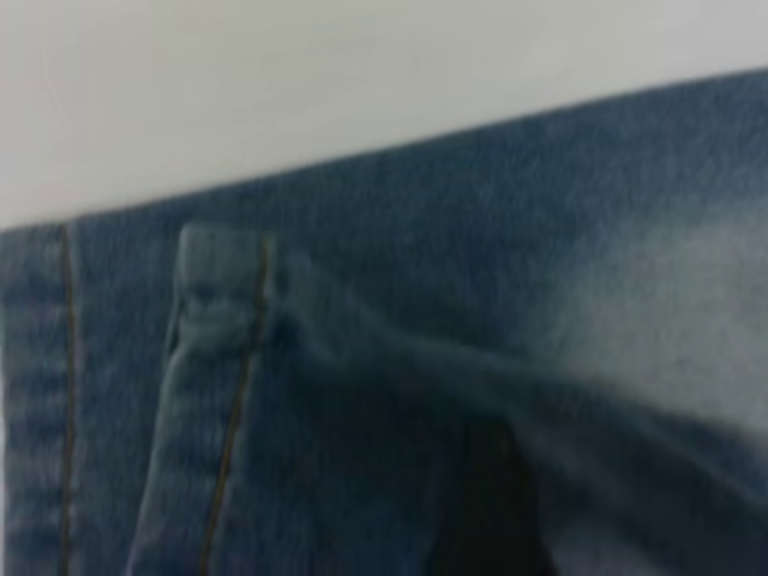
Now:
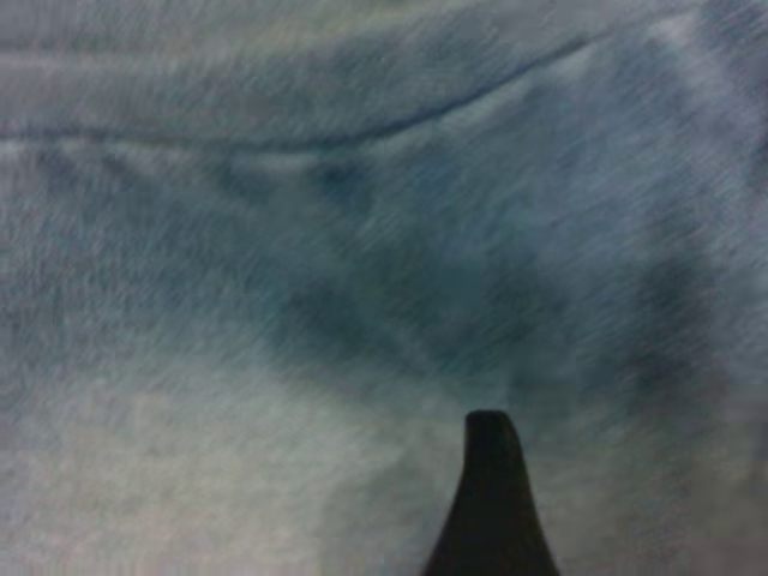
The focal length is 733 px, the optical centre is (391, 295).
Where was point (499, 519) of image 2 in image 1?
on the gripper
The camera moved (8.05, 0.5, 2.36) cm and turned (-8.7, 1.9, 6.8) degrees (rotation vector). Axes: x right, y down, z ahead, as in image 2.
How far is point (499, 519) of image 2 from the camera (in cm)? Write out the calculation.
Match in image 1: it moves with the camera, so can't triangulate
Depth ≈ 9.2 cm
